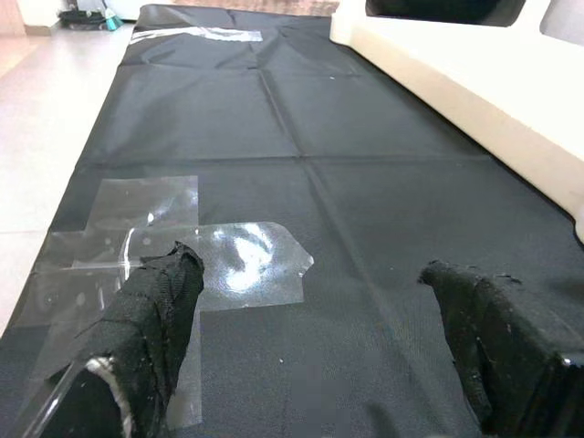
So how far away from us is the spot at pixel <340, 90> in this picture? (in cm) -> Roughly 43 centimetres.
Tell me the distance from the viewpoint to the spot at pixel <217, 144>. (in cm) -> Roughly 31 centimetres.
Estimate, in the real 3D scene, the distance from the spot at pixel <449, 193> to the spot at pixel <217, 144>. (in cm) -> Roughly 19 centimetres.
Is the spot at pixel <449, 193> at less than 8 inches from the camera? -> No.
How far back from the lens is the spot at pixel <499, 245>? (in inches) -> Roughly 9 inches.
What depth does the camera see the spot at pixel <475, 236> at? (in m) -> Roughly 0.24 metres.
